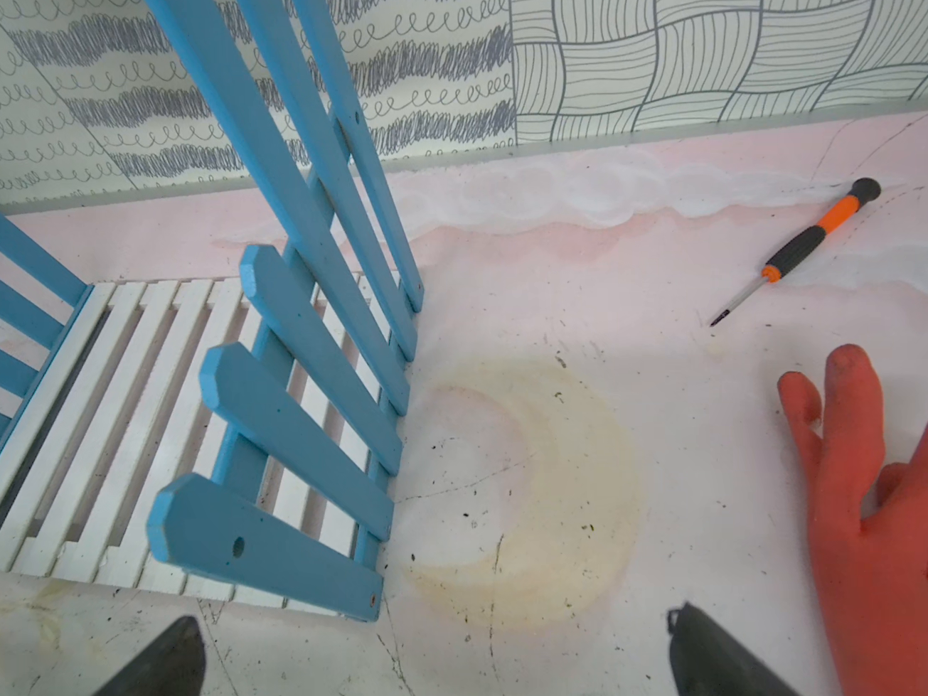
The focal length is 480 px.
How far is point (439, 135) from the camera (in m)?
0.429
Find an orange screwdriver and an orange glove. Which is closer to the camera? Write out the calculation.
Orange screwdriver: at (800, 247), depth ~ 29.6 cm
Orange glove: at (899, 566), depth ~ 19.6 cm
Depths: 19.6 < 29.6
Closer to the camera: orange glove
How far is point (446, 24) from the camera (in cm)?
35.5
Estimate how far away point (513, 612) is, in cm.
24.2
